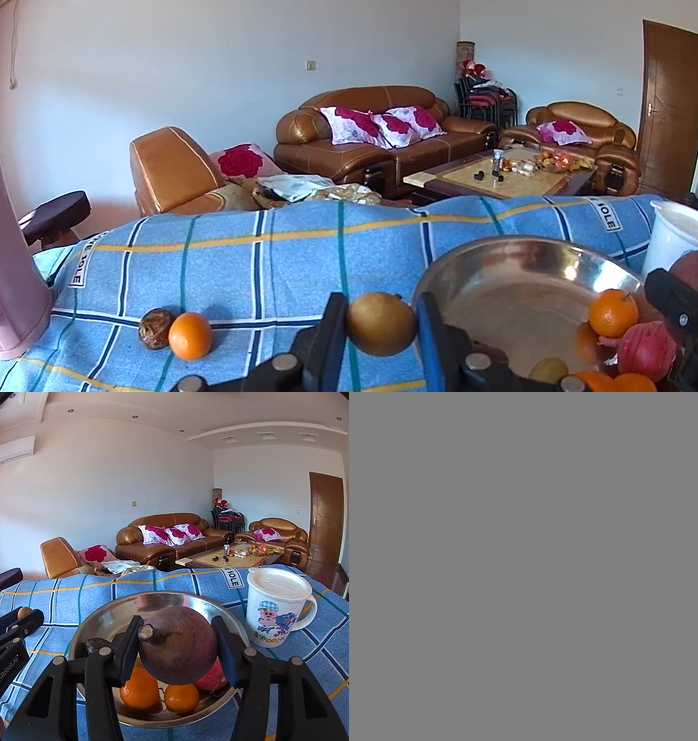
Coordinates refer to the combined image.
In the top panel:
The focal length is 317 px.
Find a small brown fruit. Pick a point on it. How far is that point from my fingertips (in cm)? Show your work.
Where the fingertips would meet: at (380, 305), depth ≈ 13.1 cm
Small brown fruit: at (380, 323), depth ≈ 10.5 cm
Forward = object depth - fingertip depth = 10.5 - 13.1 = -2.6 cm
Right of the fingertips ≈ 0.0 cm
Down from the fingertips ≈ -0.1 cm
Distance = √(forward² + right² + down²) = √((-2.6)² + 0.0² + (-0.1)²) = 2.6 cm
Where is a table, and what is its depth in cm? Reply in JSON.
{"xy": [288, 253], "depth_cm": 27.4}
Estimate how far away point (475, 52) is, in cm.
388.1
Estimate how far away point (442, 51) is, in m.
3.706
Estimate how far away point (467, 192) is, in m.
1.402
